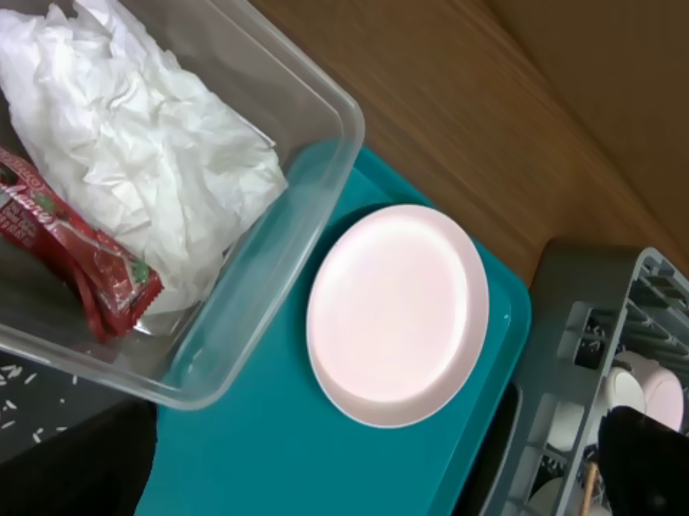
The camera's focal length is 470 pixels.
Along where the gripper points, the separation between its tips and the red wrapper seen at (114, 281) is 153 mm.
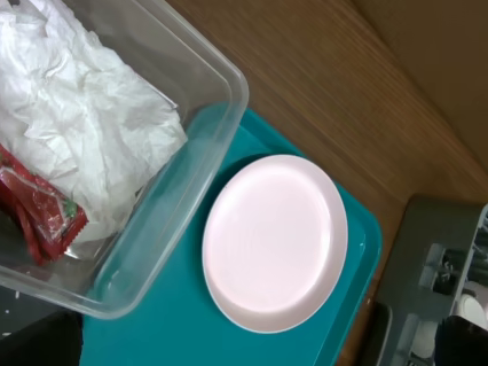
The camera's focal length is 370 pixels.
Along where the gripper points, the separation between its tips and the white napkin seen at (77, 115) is 196 mm.
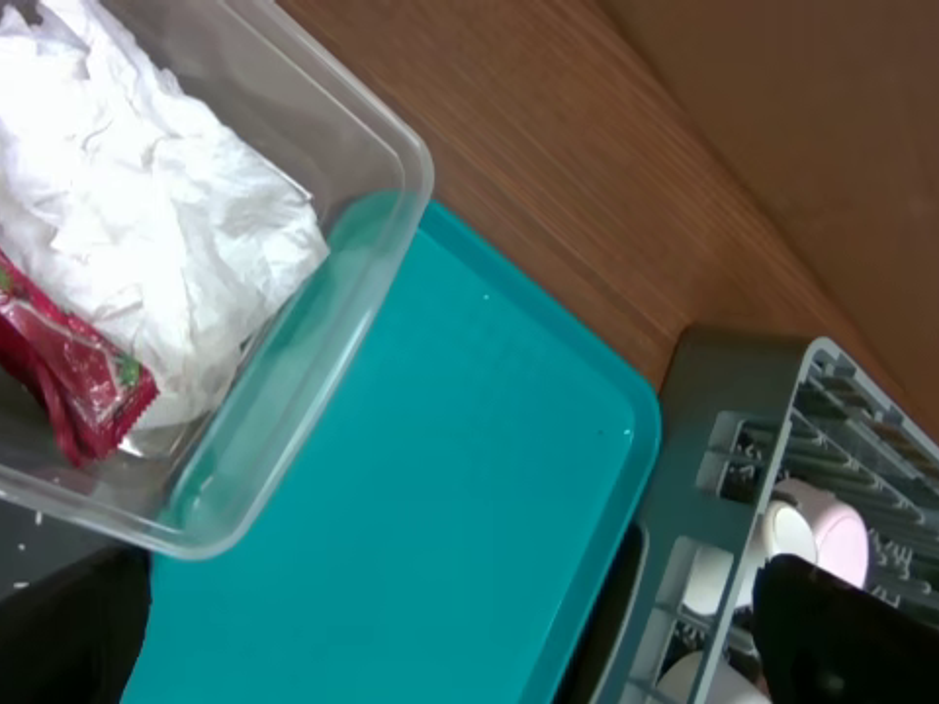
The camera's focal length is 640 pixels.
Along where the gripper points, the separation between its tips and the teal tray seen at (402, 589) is 216 mm.
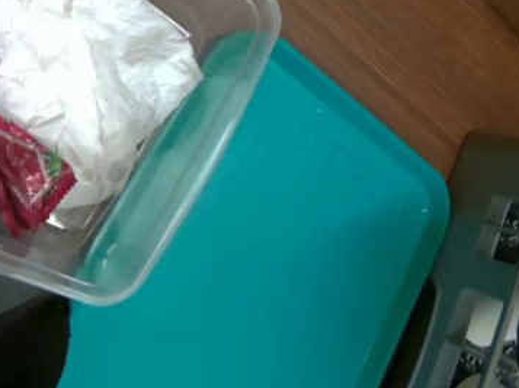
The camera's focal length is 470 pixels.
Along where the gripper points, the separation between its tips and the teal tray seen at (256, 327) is 216 mm.
